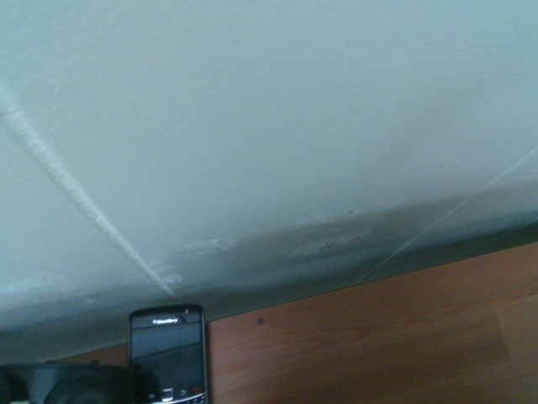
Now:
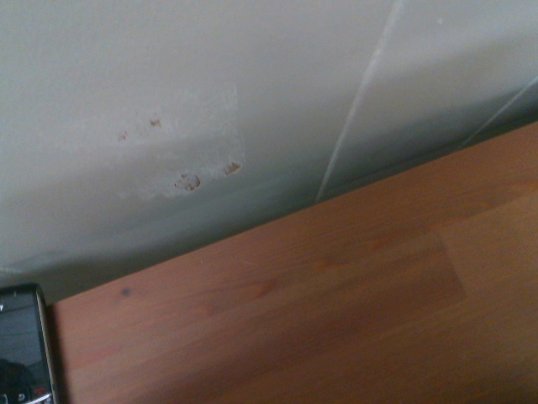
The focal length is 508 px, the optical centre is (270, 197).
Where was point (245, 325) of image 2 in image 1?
[348, 359]
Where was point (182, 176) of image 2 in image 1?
[326, 242]
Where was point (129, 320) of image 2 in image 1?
[262, 342]
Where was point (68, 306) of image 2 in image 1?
[218, 326]
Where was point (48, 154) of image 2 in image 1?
[284, 224]
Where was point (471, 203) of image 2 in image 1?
[518, 290]
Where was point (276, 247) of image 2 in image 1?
[374, 302]
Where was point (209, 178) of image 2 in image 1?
[336, 244]
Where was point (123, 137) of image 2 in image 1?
[327, 218]
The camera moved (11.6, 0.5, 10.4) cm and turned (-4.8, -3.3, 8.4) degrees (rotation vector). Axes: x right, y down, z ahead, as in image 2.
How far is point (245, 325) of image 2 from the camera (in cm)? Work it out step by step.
In image 1: (348, 359)
Lens distortion: small
With the camera's turn undone = (348, 359) rotated by (4.8, 3.3, -8.4) degrees = (396, 300)
Disparity in x = 396 - 245 = 151 px
Pixels from centre = 396 - 270 = 126 px
Depth = (focal length * move right - pixels from centre * move ahead) / disparity = (508 * 11.6 - 126 * 10.4) / 151 = (5892.8 - 1310.4) / 151 = 4582.4 / 151 = 30.3 cm
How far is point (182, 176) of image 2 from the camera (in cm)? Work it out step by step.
In image 1: (326, 242)
Lens distortion: small
With the camera's turn undone = (326, 242) rotated by (4.8, 3.3, -8.4) degrees = (358, 189)
Disparity in x = 358 - 182 = 176 px
Pixels from centre = 358 - 270 = 88 px
Depth = (focal length * move right - pixels from centre * move ahead) / disparity = (508 * 11.6 - 88 * 10.4) / 176 = (5892.8 - 915.2) / 176 = 4977.6 / 176 = 28.3 cm
